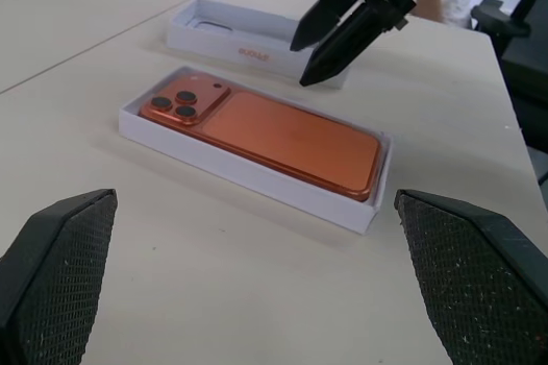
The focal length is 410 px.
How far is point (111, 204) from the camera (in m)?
0.100
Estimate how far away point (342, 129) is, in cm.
28.6
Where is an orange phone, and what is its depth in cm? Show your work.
Position in the image: (321, 151)
Endpoints: (160, 91), (377, 172)
Span in pixels = √((377 - 160)² + (172 - 91)²) = 232 px
Physical span ≈ 15.3 cm
Depth = focal length × physical span / span in pixels = 410 × 15.3 / 232 = 27.0 cm
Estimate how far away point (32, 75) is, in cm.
32.3
